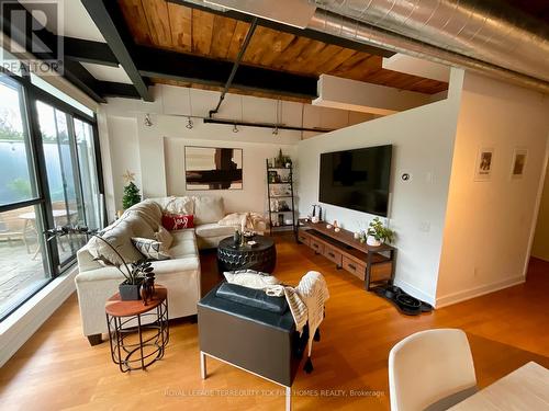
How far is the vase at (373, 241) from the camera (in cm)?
285.9
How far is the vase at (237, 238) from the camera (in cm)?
308.8
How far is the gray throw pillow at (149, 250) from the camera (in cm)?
218.3
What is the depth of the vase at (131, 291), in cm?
166.7
